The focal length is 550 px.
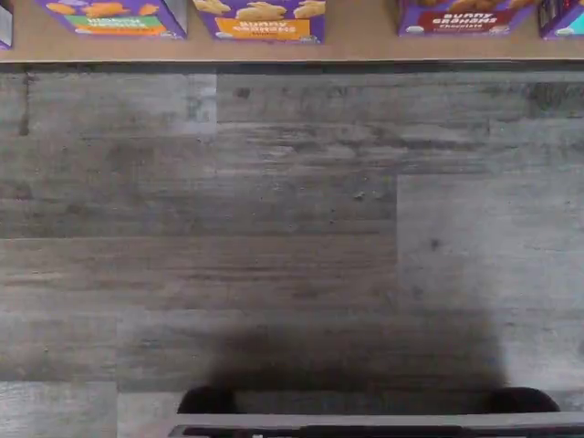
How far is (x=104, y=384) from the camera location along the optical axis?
76.3 centimetres

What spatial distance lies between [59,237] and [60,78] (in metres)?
0.222

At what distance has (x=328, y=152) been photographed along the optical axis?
759 millimetres

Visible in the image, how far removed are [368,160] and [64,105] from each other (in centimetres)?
42.9

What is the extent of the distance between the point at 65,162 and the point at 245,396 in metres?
0.409

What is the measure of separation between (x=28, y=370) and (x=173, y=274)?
241mm

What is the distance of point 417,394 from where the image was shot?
752mm

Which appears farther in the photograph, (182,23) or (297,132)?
(297,132)

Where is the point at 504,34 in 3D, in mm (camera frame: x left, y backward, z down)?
(-251, -680, -239)

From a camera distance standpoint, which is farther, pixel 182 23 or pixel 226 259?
pixel 226 259

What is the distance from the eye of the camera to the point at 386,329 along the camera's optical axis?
2.474 feet

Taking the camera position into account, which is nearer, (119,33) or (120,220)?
(119,33)

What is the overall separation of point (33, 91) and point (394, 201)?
0.525 meters

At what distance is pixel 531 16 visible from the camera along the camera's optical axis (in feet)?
2.234

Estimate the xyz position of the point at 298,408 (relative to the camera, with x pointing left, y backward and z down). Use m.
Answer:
(0.001, -0.756, 0.246)

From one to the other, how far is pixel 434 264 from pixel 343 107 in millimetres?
249

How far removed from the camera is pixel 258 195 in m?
0.761

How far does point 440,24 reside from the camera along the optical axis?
0.643 metres

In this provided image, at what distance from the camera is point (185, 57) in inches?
27.40

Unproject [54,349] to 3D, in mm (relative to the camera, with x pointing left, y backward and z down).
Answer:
(339, -766, 167)

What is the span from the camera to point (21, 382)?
767 millimetres
